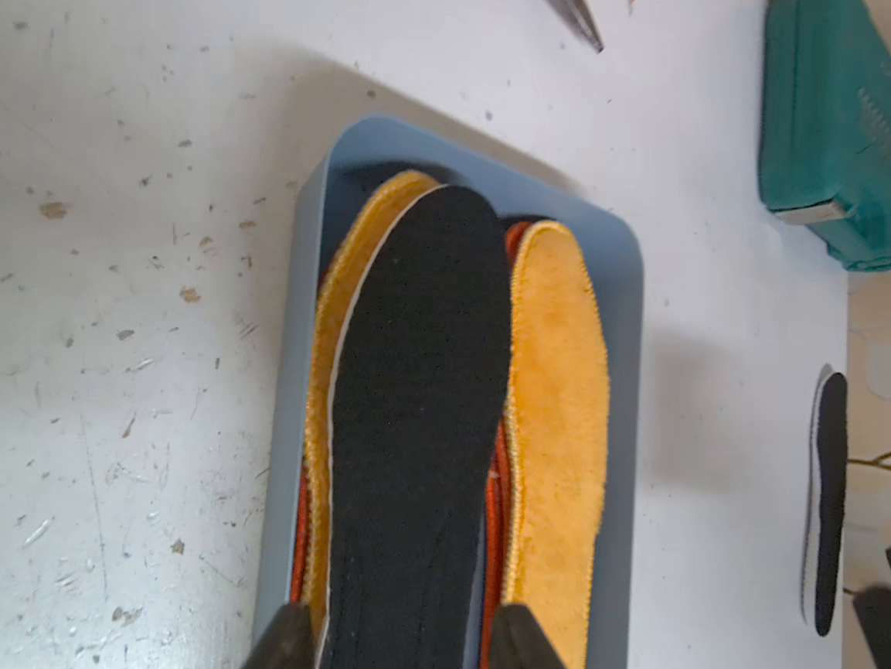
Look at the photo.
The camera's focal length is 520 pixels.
**Question:** Range to the black insole located at (426,347)? Answer in mm.
**Answer:** 193

**Question:** fingertips to the blue-grey storage box located at (379,148), forward component along the gripper's axis only? Answer in mm.
**Answer:** 139

**Question:** Could you tell me how far to the left or right the black insole located at (426,347) is from the fingers? Answer in mm. Use signs: + is right.
**Answer:** 8

**Question:** side-to-side offset of the blue-grey storage box located at (379,148) from fingertips
Answer in mm. Count right as positive.
**Answer:** -10

**Question:** For the hand to aim right at the blue-grey storage box located at (379,148), up or down according to its camera?
**Answer:** up

